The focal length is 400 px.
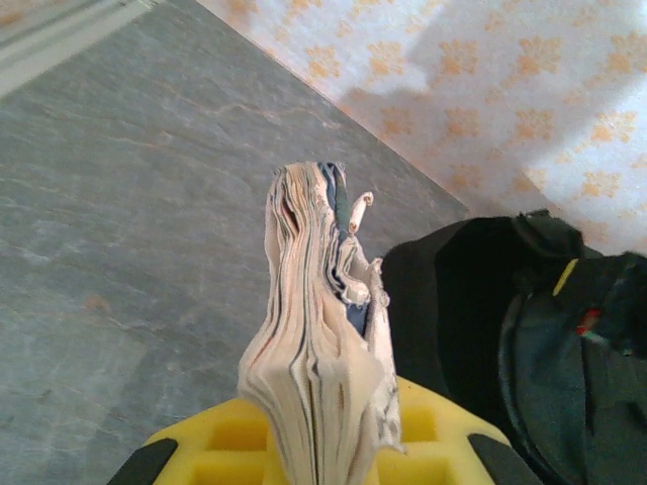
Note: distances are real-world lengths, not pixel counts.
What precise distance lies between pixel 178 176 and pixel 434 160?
1.326 ft

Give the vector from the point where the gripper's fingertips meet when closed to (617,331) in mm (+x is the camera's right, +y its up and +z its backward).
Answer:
(199, -25, -170)

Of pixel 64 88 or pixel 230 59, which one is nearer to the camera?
pixel 64 88

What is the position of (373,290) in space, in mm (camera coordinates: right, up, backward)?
(10, -9, -75)

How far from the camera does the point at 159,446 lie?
0.202 ft

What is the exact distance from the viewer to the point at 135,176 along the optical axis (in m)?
0.387

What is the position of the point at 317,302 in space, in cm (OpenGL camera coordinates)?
(0.0, -1.0, -7.0)

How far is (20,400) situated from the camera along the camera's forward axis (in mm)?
269

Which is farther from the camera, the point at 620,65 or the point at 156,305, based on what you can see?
the point at 620,65

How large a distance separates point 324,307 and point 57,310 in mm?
312

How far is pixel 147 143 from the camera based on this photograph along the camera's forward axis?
41.0cm

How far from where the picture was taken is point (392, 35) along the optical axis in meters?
0.522

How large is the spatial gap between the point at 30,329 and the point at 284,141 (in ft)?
1.121

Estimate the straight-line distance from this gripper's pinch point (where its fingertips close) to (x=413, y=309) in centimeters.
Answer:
30.7

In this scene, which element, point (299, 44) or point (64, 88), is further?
point (299, 44)

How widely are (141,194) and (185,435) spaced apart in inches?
14.14

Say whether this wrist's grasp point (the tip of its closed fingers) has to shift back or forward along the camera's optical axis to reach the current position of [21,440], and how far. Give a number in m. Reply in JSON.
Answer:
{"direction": "forward", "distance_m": 0.167}

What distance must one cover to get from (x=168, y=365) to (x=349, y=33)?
0.470 m

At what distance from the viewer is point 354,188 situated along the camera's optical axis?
0.543m

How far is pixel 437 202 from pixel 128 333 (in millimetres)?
481

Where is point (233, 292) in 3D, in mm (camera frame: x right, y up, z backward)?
(-83, -47, -384)

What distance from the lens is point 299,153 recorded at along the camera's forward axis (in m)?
0.520

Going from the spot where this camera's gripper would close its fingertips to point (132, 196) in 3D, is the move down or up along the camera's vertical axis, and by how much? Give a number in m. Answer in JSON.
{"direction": "up", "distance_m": 0.079}

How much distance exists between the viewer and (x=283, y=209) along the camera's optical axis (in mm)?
84

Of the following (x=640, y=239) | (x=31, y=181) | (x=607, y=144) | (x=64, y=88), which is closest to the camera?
(x=31, y=181)

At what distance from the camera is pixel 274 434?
0.060 m

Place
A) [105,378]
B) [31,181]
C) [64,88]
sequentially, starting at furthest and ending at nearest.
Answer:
[64,88], [31,181], [105,378]
